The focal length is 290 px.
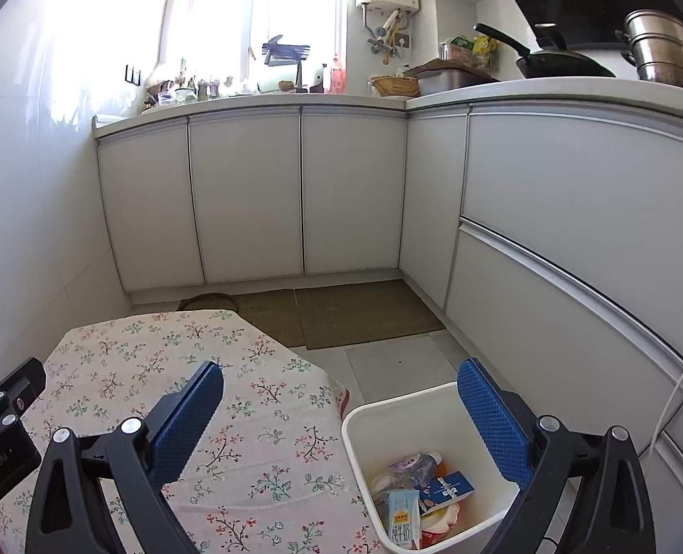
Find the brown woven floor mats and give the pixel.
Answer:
[365,315]

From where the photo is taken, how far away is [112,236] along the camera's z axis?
34.49 inches

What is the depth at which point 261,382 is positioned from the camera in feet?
1.324

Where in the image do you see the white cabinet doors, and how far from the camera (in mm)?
(246, 193), 955 mm

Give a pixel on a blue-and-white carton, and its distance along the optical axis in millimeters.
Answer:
(445, 488), 364 millimeters

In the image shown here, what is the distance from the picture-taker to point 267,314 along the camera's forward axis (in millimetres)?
1032

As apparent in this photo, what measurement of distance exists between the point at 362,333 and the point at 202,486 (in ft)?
2.424

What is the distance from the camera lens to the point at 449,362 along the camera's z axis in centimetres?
80.9

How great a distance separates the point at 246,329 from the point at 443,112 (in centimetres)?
80.0

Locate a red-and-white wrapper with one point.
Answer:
(438, 525)

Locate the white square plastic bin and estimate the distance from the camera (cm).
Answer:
[370, 413], 36.1 cm

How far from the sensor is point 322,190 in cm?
101.7

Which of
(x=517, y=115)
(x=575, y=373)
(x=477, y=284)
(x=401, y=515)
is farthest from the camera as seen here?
(x=477, y=284)

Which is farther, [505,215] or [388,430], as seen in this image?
[505,215]

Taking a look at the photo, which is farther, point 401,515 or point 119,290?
point 119,290

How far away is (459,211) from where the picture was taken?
0.755 m

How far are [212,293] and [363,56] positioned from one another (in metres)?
1.432

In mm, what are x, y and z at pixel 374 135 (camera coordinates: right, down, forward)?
(119, -515, 968)

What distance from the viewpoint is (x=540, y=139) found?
1.411 ft

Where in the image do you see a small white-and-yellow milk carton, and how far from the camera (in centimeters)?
[402, 518], 31.4 centimeters

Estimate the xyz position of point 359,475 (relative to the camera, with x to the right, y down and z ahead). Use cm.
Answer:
(2.0, 21.9, 26.8)

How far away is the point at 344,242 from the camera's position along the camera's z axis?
1.125 meters

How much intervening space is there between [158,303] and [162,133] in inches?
27.29
